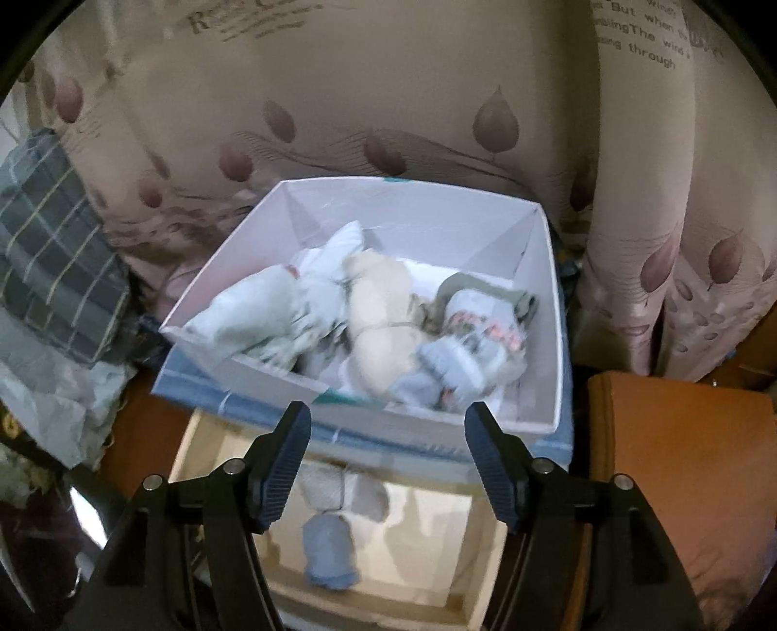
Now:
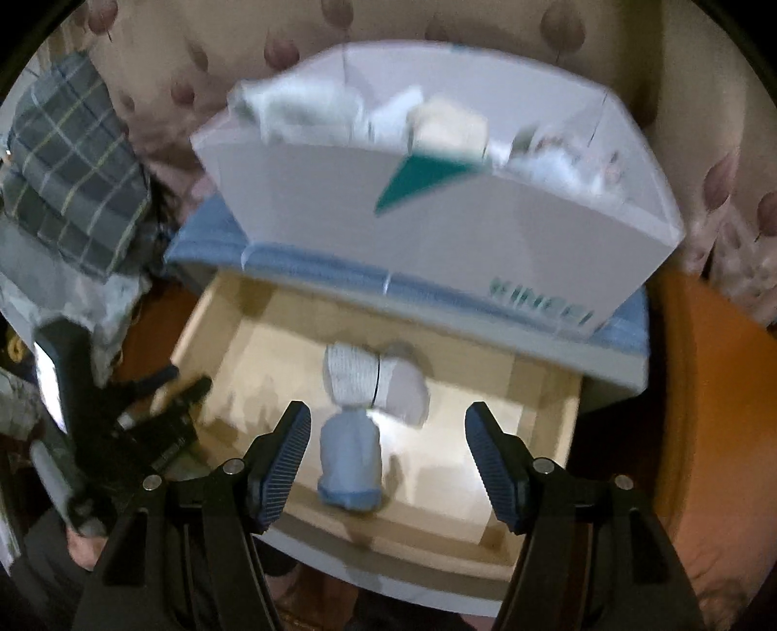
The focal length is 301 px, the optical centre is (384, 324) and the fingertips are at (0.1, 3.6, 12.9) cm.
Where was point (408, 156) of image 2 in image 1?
[326, 394]
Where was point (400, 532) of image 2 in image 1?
[376, 603]
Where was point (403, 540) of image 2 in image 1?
[379, 610]
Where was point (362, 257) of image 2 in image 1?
[313, 417]
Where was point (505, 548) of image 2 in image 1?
[465, 609]
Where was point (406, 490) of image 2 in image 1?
[377, 570]
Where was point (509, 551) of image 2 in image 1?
[467, 611]
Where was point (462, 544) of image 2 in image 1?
[428, 609]
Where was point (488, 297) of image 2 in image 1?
[412, 447]
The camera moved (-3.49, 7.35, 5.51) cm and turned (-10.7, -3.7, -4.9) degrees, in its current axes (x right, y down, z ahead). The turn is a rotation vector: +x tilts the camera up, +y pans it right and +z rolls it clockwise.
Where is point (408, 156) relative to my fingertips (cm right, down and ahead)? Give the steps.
Same point in image 1: (326, 394)
Lens distortion: too large to triangulate
Depth ≈ 11.2 cm
Right of the camera ≈ 1.0 cm
Down from the camera ≈ -7.1 cm
From the fingertips = (right, down, depth) − fingertips = (1.0, -7.1, 11.2) − (0.1, 3.6, 12.9) = (0.9, -10.7, -1.7) cm
Between the fingers? no
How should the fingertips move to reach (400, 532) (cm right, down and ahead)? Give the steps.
Same point in image 1: (376, 603)
Lens distortion: too large to triangulate
Depth ≈ 23.1 cm
Right of the camera ≈ 1.5 cm
Down from the camera ≈ 19.4 cm
From the fingertips = (right, down, depth) − fingertips = (1.5, 19.4, 23.1) − (0.1, 3.6, 12.9) = (1.4, 15.8, 10.2) cm
Between the fingers? no
